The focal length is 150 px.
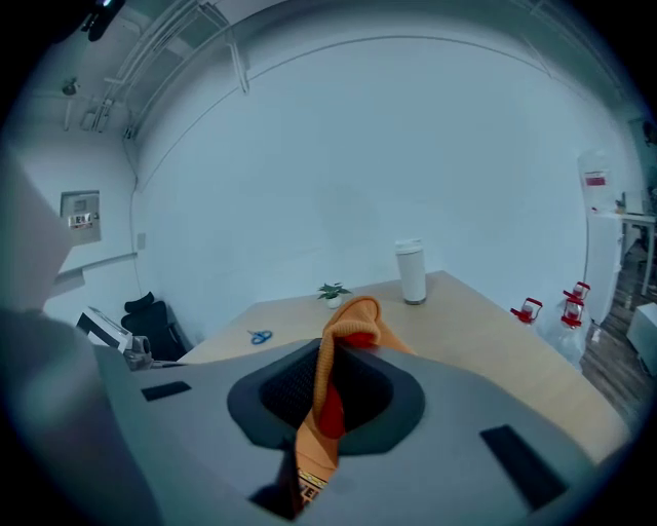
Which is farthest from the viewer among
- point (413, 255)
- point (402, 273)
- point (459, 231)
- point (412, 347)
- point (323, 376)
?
point (459, 231)

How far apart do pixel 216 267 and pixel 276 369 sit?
106.3cm

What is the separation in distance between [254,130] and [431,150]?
34.09 inches

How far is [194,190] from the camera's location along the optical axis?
77.6cm

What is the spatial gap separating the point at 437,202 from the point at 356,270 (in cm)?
45.8

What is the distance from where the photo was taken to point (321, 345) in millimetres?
97

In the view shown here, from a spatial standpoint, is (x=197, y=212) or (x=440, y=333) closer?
(x=440, y=333)

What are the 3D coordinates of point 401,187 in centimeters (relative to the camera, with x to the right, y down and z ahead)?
(29.5, -31.0, 57.0)

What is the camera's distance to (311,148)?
0.601 m

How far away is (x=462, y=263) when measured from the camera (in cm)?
57.9

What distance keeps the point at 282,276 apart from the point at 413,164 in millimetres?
790

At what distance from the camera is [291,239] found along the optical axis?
0.716 meters

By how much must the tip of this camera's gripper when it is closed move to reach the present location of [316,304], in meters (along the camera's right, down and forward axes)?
(-0.048, 0.119, 0.522)

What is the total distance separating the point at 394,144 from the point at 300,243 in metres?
0.606

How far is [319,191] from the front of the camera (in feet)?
2.101

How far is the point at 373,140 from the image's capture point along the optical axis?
1.789 ft

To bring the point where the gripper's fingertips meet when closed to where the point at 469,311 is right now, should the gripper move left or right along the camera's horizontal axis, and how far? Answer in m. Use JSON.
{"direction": "right", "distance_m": 0.363}

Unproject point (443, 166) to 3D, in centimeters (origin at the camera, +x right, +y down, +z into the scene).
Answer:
(48.3, -40.7, 51.0)

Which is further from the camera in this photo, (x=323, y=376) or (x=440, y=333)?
(x=440, y=333)

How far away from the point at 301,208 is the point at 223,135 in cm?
71.7

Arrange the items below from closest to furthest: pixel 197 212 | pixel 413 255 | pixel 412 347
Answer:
pixel 412 347
pixel 413 255
pixel 197 212

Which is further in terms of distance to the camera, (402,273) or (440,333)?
(402,273)

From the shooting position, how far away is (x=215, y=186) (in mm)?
738

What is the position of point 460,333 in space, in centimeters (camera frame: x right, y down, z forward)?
(28.2, 15.3, 26.2)

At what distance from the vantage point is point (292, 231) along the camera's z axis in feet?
2.317

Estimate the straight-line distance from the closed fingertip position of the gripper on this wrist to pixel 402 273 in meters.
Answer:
0.394

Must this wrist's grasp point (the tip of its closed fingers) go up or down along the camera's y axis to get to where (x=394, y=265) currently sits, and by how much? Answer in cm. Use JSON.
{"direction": "up", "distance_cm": 4.1}
